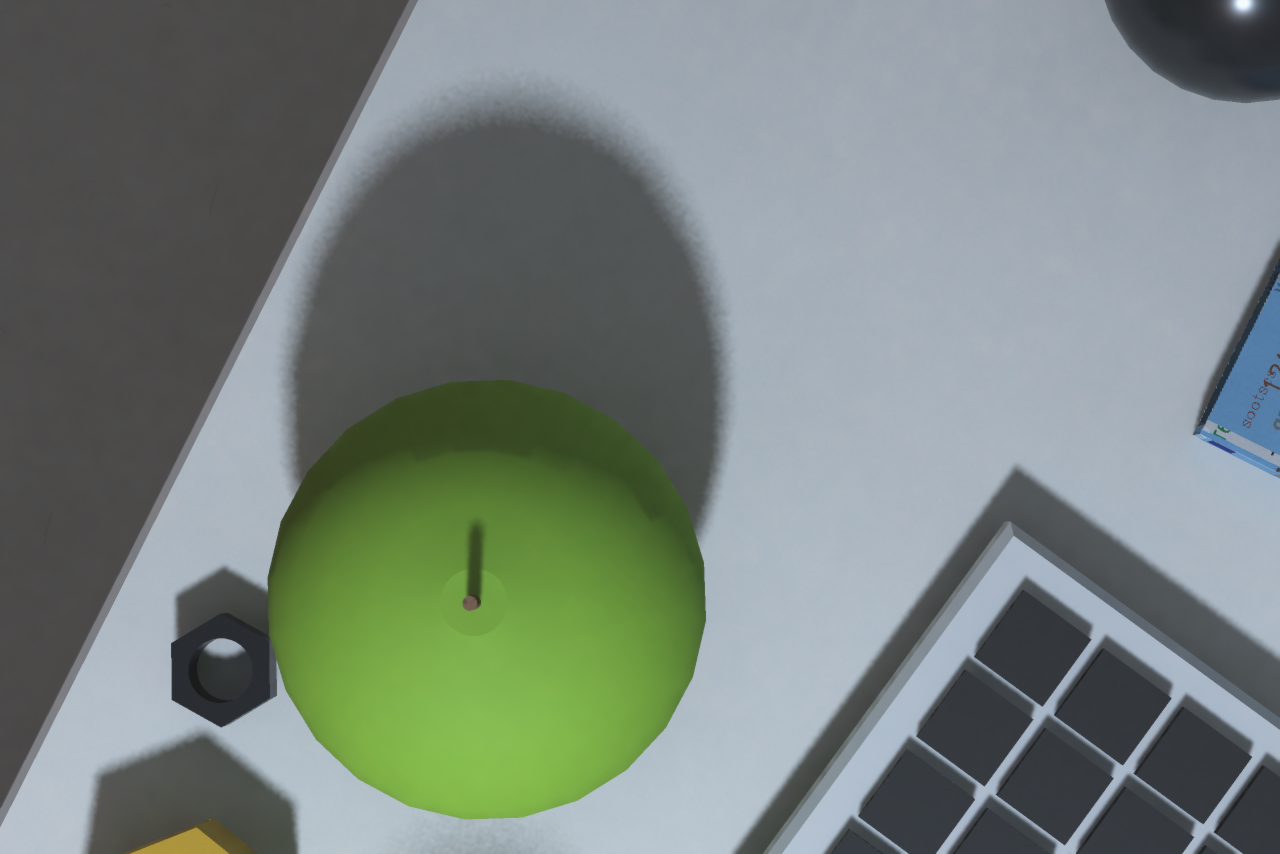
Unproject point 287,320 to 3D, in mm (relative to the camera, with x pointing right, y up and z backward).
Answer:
(-70, 21, -583)

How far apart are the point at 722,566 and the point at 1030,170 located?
0.100m

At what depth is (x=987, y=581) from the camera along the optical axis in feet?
1.855

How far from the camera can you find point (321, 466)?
0.531 m

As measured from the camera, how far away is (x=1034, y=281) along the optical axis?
58.2cm

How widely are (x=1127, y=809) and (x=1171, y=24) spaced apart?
14.9 centimetres

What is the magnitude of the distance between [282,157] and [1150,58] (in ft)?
2.773

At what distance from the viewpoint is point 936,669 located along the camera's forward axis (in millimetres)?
565

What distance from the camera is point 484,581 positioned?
1.659 feet

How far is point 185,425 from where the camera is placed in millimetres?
1349

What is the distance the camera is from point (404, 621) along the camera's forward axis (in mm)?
507

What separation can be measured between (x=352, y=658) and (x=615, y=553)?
50 mm

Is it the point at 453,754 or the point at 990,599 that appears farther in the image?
the point at 990,599

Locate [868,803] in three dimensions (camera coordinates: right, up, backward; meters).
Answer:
(0.044, -0.072, -0.562)

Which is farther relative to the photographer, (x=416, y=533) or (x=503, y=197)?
(x=503, y=197)

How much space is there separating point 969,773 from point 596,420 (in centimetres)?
10.3

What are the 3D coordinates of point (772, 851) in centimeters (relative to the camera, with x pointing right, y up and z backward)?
(2.6, -8.2, -56.5)

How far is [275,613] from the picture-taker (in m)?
0.528

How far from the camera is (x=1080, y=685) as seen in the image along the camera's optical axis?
56.1 cm

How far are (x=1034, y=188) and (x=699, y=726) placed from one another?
12.6 centimetres

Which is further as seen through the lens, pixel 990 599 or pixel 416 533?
pixel 990 599
